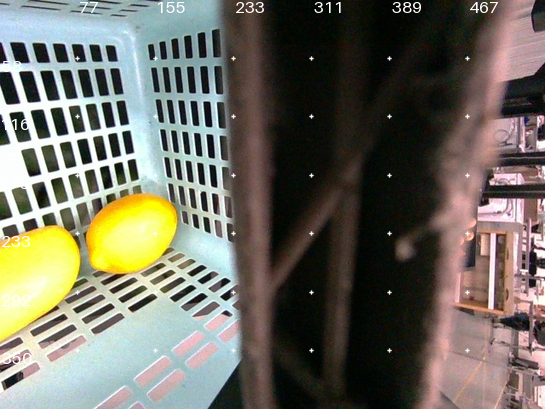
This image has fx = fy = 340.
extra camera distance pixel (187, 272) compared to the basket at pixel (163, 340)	7cm
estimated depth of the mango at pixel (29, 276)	24cm
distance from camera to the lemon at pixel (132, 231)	29cm
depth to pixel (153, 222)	30cm
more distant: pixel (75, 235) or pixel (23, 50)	pixel (75, 235)
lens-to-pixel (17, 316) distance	23cm
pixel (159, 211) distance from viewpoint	30cm
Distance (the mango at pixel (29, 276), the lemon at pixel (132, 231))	8cm
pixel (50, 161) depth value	27cm
